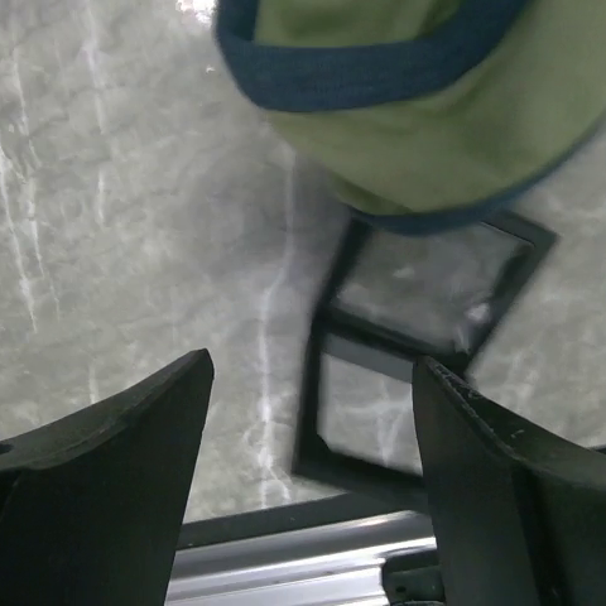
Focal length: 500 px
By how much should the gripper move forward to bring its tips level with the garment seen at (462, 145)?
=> about 4 cm
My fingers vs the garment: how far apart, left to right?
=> right: 4 cm
